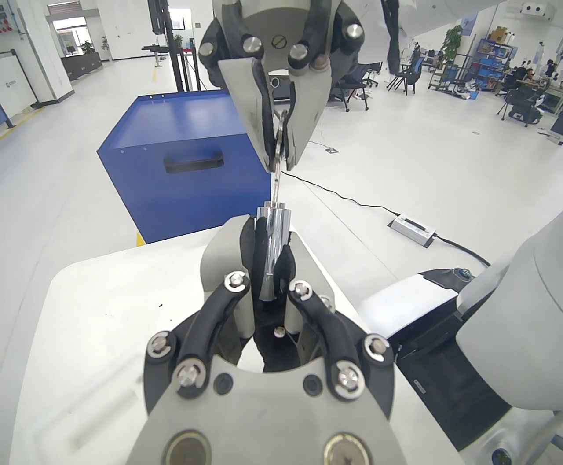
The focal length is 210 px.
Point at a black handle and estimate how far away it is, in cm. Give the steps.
Location: (173, 167)
Edges: (164, 166), (223, 159)
Size in the image = √((223 - 164)² + (166 - 159)²) = 59 px
True size ≈ 13.8 cm
Distance = focal length × true size / size in the image = 210 × 13.8 / 59 = 49.1 cm
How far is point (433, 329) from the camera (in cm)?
68.2
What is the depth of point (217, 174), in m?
0.554
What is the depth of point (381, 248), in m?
1.373
